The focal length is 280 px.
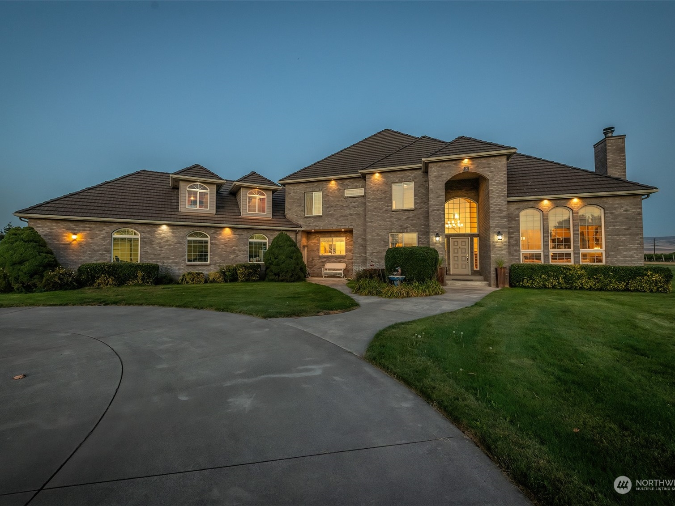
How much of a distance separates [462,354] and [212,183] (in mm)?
18161

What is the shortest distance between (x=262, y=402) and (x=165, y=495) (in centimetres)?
136

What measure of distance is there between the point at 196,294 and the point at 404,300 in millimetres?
8335

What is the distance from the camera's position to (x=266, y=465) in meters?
2.21

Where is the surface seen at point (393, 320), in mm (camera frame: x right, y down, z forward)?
(1372, 1693, 7252)

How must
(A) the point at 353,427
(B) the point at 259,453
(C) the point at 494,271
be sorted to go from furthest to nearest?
1. (C) the point at 494,271
2. (A) the point at 353,427
3. (B) the point at 259,453

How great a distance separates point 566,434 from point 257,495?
9.03 feet

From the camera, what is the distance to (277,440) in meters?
2.54

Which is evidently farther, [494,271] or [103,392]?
[494,271]

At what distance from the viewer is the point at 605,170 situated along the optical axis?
17237mm

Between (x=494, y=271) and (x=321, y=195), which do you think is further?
(x=321, y=195)

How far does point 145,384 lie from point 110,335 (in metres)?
3.12

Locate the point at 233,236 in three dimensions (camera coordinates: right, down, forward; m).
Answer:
(-6.98, -1.09, 18.44)

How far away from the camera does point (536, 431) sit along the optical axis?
108 inches

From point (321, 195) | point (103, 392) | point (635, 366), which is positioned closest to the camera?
point (103, 392)

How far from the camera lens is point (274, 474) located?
2.12m

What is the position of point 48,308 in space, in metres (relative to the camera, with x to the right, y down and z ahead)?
(-9.44, 1.80, 8.66)

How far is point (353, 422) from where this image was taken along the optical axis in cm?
288

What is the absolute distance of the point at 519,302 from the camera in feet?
31.7

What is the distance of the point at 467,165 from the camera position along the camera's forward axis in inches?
616

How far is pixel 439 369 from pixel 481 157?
14375 mm

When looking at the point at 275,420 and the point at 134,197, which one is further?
the point at 134,197

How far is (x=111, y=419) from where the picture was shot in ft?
9.21
